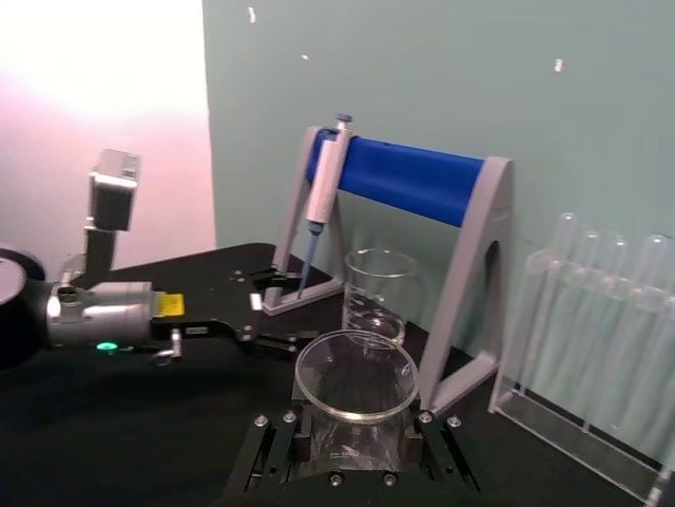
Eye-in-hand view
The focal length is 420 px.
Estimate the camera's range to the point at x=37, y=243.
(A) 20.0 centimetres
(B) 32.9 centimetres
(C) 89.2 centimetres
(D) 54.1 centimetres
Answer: C
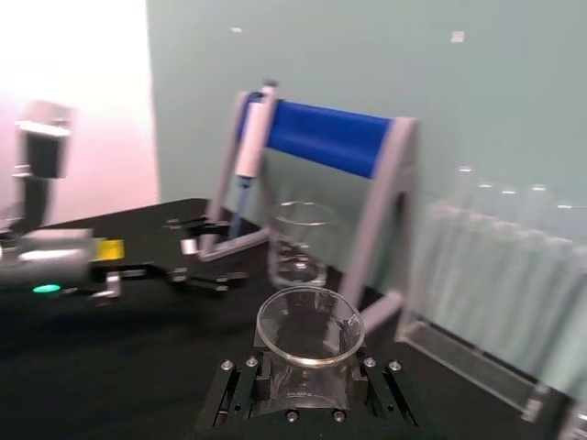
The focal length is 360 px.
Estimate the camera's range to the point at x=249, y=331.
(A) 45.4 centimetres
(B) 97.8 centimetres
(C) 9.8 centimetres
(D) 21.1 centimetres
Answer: A
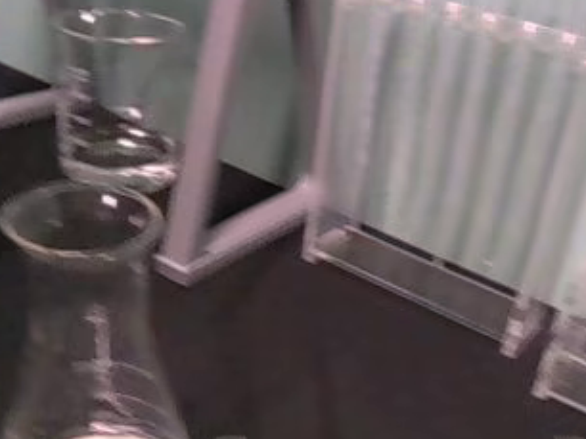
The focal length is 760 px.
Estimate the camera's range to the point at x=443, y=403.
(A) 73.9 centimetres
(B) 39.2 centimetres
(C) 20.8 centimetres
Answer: B
